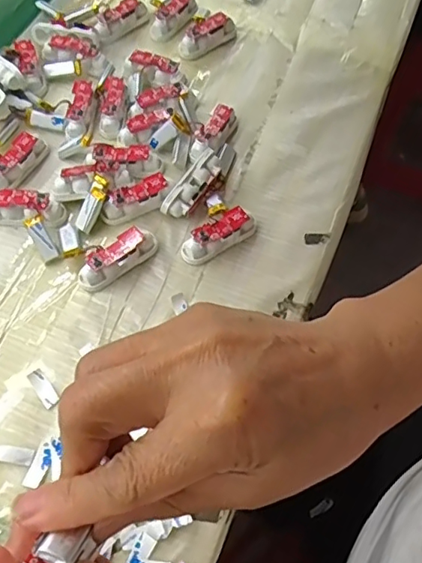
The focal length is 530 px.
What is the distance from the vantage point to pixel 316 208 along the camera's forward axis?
421mm

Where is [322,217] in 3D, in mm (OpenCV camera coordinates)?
(87, -50, 414)

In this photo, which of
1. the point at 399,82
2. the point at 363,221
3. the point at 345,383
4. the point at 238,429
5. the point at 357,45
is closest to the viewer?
the point at 238,429

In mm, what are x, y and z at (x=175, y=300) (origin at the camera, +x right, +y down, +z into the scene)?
(-25, 13, 379)

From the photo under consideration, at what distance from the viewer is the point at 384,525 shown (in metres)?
0.41

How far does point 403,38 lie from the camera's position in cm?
53.3

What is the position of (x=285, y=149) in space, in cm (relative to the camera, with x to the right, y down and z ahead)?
(6.4, -11.2, 45.2)

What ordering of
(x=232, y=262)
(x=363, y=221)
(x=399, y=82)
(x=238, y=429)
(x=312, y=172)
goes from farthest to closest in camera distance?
(x=399, y=82), (x=363, y=221), (x=312, y=172), (x=232, y=262), (x=238, y=429)

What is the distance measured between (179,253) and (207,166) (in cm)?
7.2

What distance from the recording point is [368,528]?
17.16 inches

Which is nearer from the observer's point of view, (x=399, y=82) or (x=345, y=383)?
(x=345, y=383)

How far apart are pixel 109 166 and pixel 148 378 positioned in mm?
267

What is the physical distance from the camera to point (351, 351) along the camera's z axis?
209 mm

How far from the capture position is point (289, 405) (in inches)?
6.96

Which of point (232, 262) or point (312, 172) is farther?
point (312, 172)

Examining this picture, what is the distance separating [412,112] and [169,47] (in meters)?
1.07

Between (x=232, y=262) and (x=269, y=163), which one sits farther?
(x=269, y=163)

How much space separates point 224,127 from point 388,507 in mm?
340

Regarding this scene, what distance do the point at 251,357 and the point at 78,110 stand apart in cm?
33.6

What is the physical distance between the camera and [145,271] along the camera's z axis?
1.288ft

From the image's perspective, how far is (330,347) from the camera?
8.12 inches

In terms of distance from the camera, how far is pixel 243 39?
52.0 cm

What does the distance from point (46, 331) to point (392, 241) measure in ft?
3.46
